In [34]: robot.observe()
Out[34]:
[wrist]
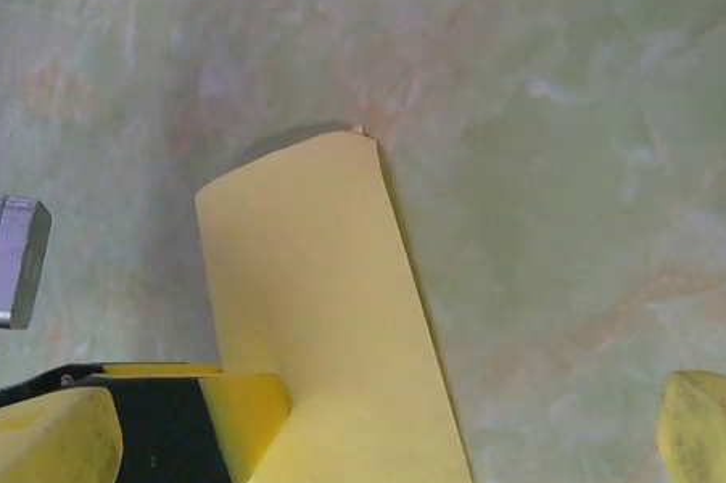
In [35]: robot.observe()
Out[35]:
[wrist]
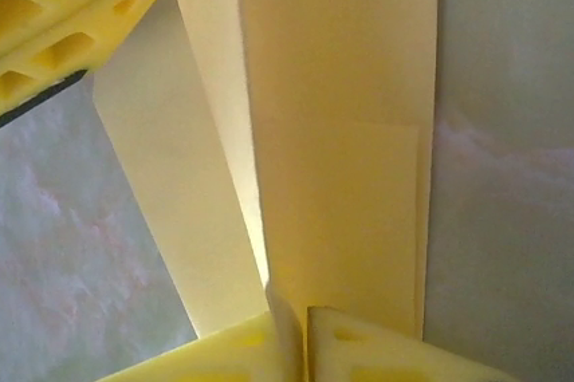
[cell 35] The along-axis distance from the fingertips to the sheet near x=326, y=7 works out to 0.015 meters.
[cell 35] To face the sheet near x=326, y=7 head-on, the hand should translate 0.004 meters to the right and 0.054 meters up.
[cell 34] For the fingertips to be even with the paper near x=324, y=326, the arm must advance 0.115 meters.
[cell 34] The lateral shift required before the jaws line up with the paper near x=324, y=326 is 0.020 meters to the left.
